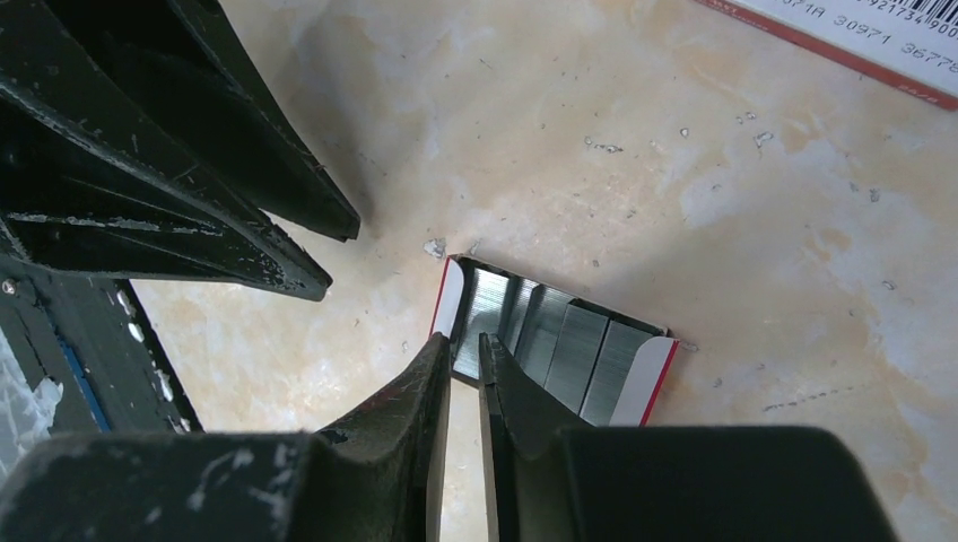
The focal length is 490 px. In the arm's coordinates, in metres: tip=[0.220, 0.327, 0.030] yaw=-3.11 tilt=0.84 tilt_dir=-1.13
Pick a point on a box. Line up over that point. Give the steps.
Box: pixel (889, 38)
Going straight down, the gripper lands at: (488, 329)
Offset right in the image ≈ 0.097 m
Offset up in the image ≈ 0.076 m
Image right, in the arm's axes = (cos(yaw), sin(yaw)) = (cos(-3.11), sin(-3.11)) = (-1.000, -0.032)
Image up, in the arm's axes = (-sin(yaw), cos(yaw)) = (0.032, -1.000)
Move = offset right · image right + offset up · image up = 0.097 · (-1.000, -0.032) + 0.076 · (0.032, -1.000) = (-0.095, -0.079) m
Target = tip + move = (0.220, 0.327) + (-0.095, -0.079) = (0.125, 0.248) m
Length of the move = √((-0.095)² + (-0.079)²) = 0.124 m
Lined up to begin with (within 0.02 m)? 0.124 ≥ 0.02, so no
